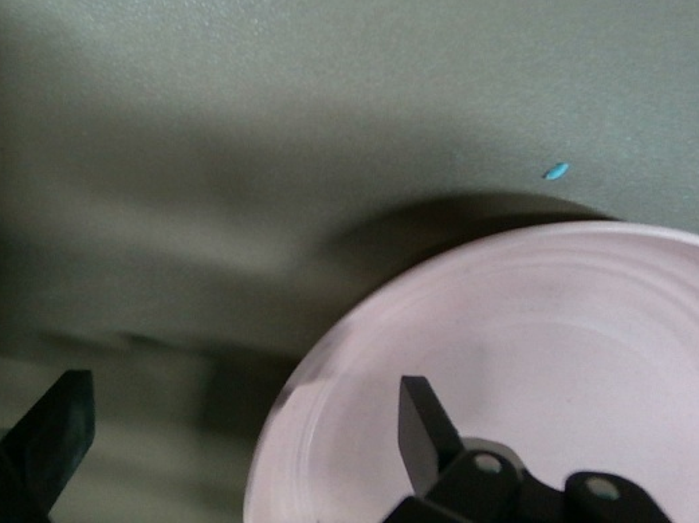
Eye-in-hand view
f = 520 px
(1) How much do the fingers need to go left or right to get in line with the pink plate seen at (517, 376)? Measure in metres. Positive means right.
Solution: 0.092
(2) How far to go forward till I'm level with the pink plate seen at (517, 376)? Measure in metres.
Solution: 0.014
